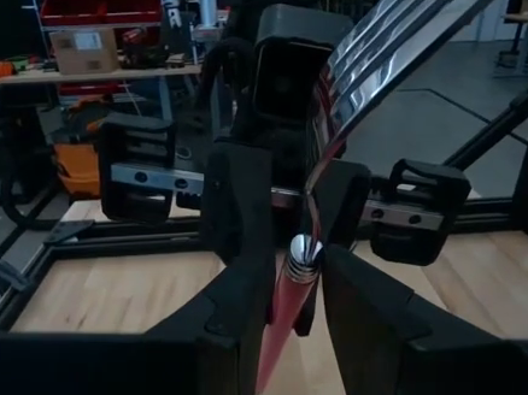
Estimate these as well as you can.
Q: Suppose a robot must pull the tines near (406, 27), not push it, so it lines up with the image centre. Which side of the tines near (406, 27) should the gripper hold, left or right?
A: left
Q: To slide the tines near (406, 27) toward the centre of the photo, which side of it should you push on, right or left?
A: right
